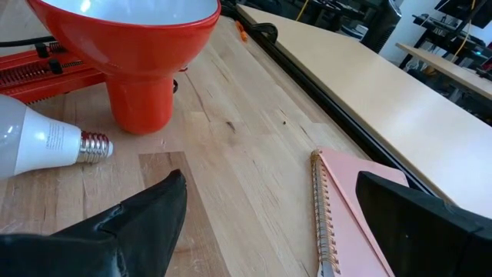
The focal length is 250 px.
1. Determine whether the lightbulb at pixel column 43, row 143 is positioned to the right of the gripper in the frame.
No.
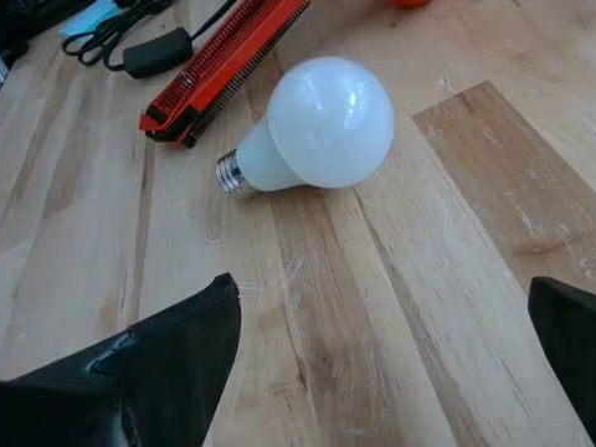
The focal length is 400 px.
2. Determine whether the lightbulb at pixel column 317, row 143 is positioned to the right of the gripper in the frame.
No.
